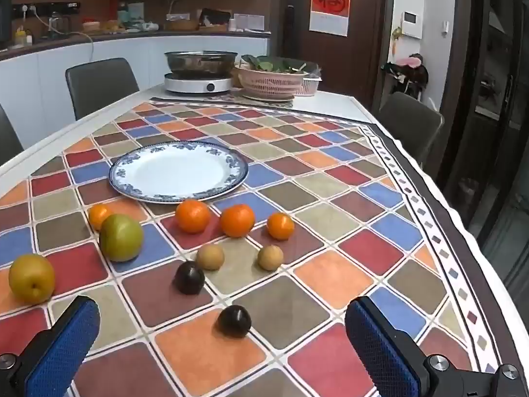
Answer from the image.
Which way, left or right, would the dark round fruit seen at 189,278 travel in the picture if someone kicked it straight away from the small yellow fruit seen at 270,257?
left
If a pointer moved straight across the picture from left to right, would it pass the dark round fruit seen at 189,278 before the small yellow fruit seen at 270,257?
yes
